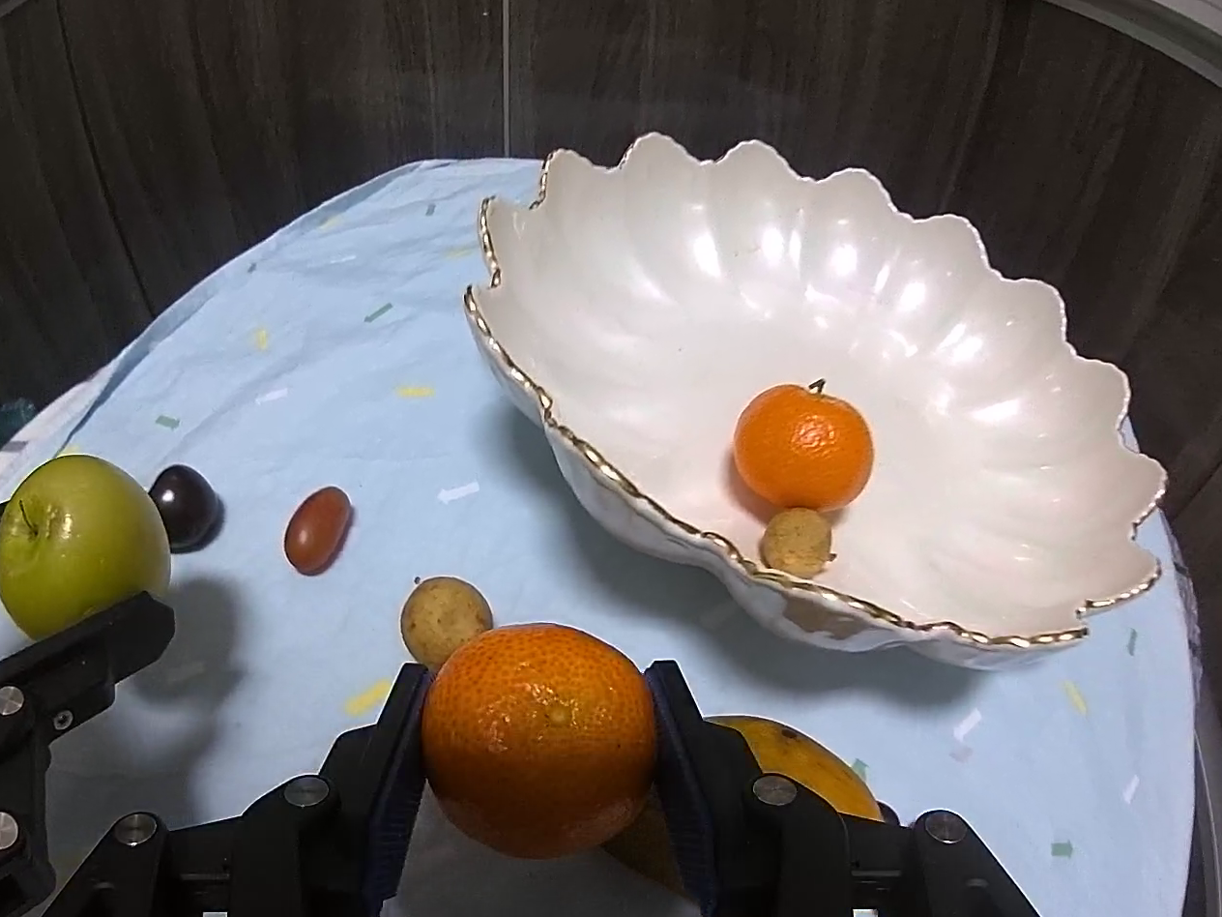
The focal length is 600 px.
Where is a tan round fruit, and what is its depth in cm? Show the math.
Location: (443, 616)
Endpoints: (406, 646), (475, 588)
Span in pixels = √((475 - 406)² + (646 - 588)²) = 90 px
True span ≈ 2.5 cm
Distance from the camera = focal length × true span / span in pixels = 600 × 2.5 / 90 = 16.7 cm
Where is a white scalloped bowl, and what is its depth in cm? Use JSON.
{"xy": [965, 309], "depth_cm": 23.7}
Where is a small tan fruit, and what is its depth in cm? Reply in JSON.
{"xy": [796, 539], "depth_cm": 16.7}
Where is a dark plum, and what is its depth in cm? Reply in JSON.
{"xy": [187, 501], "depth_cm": 18.1}
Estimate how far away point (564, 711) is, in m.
0.09
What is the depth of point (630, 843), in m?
0.12
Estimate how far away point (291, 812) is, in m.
0.07
